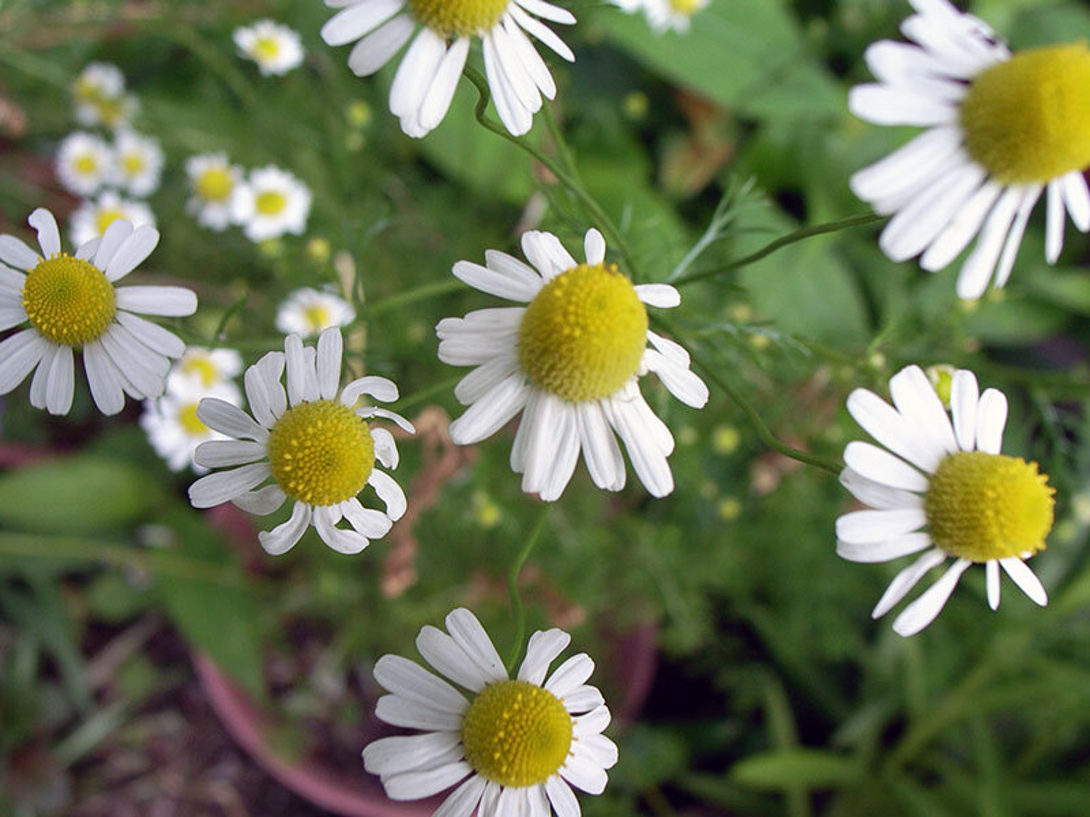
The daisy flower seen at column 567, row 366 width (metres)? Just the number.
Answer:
0.020
